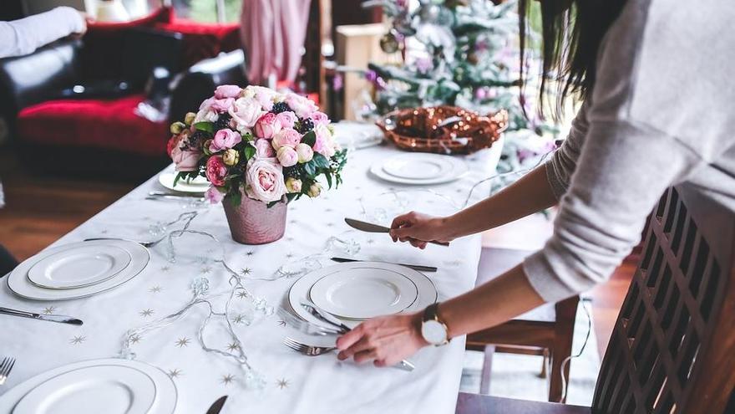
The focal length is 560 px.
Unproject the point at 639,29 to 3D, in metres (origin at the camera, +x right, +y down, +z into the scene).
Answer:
(0.27, -0.18, 0.57)

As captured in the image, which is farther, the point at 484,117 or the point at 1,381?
the point at 484,117

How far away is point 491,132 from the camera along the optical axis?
1537 millimetres

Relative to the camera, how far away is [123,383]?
2.31 feet

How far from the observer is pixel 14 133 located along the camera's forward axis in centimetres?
372

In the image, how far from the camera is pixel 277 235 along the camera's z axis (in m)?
1.13

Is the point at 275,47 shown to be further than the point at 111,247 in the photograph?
Yes

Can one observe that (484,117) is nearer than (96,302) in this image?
No

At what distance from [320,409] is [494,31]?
228 centimetres

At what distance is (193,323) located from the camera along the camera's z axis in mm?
865

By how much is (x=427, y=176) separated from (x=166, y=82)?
111 inches

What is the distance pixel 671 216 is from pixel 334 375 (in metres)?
0.64

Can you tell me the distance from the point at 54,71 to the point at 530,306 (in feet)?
13.7

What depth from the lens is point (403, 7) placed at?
2.54 meters

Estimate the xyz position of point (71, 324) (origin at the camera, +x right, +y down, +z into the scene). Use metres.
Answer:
(-0.45, 0.18, 0.86)

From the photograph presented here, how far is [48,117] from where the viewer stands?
356cm

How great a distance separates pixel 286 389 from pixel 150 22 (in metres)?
4.02

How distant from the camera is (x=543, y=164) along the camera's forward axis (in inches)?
40.7

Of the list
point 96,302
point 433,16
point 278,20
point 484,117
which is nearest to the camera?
point 96,302

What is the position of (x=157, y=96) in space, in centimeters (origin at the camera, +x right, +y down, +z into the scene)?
(-135, -71, 363)

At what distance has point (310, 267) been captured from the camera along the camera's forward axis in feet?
3.36

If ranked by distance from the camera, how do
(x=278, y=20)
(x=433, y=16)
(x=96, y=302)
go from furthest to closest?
(x=278, y=20) → (x=433, y=16) → (x=96, y=302)

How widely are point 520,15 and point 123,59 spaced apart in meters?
3.78
